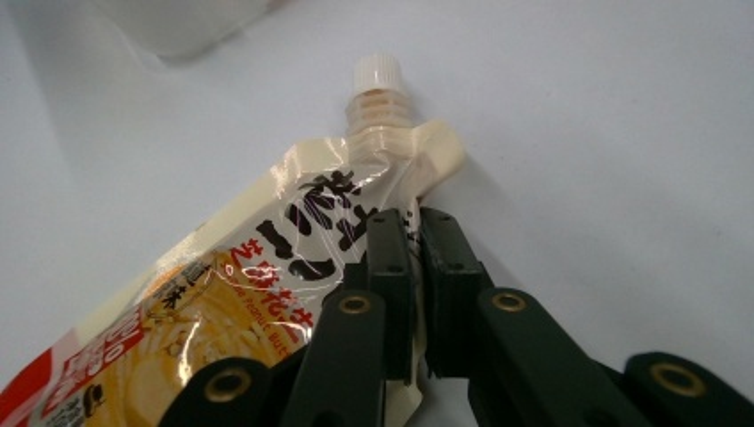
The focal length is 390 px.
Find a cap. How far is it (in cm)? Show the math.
Position in the image: (377, 66)
Edges: (354, 74), (401, 74)
Size in the image = 401 − 354 = 47 px
True size ≈ 1.4 cm
Depth = focal length × true size ÷ size in the image = 390 × 1.4 ÷ 47 = 11.6 cm
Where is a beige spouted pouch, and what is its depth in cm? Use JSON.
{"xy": [223, 301], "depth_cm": 10.4}
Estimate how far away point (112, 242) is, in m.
0.14
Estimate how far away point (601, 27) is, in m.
0.15
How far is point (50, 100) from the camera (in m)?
0.18
